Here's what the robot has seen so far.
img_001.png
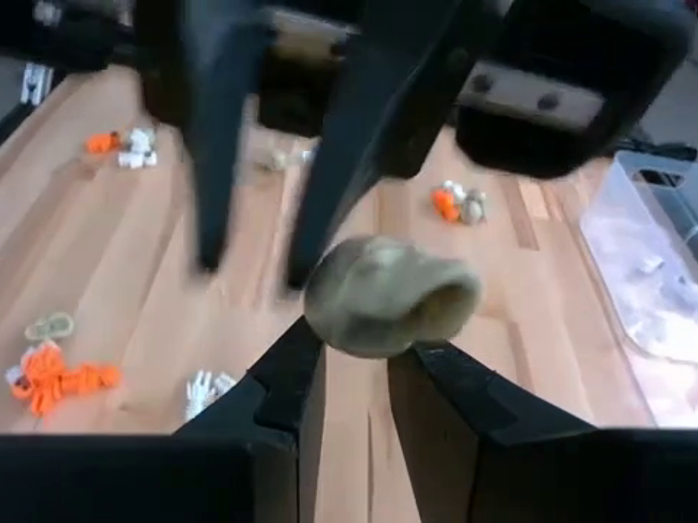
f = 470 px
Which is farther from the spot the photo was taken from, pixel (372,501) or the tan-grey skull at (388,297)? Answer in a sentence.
Pixel (372,501) is more distant.
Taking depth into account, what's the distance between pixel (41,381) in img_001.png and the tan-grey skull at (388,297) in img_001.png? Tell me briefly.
About 28.9cm, straight-line.
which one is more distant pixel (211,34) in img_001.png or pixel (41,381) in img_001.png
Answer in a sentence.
Pixel (41,381) in img_001.png is the farther one.
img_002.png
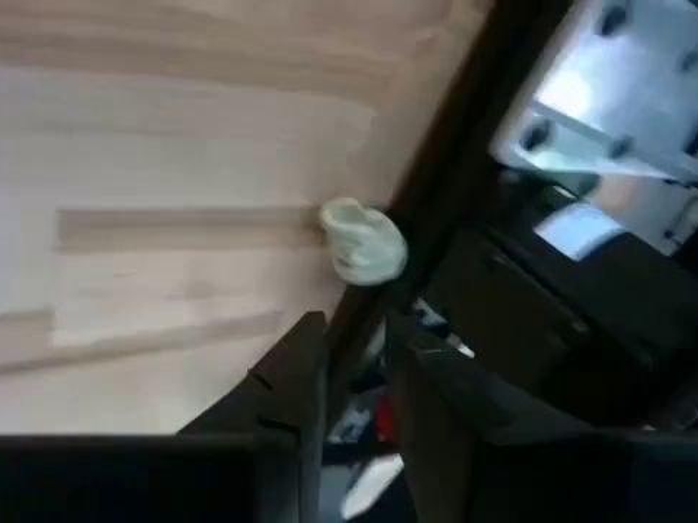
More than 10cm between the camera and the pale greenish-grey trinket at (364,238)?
yes
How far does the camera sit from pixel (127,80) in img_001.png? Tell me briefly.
Estimated at 54.0cm.
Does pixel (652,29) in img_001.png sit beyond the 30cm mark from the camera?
no
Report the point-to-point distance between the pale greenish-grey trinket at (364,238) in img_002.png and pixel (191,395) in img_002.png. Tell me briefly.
Close to 8.7cm.
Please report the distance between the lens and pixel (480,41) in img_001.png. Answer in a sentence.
That's 10.8cm.
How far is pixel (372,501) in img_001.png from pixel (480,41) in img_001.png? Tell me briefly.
Somewhere around 27.1cm.
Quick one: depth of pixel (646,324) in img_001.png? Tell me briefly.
44.7cm from the camera.
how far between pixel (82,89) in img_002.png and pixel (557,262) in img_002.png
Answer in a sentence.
I get 11.2cm.
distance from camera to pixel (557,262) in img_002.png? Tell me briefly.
12.1cm.
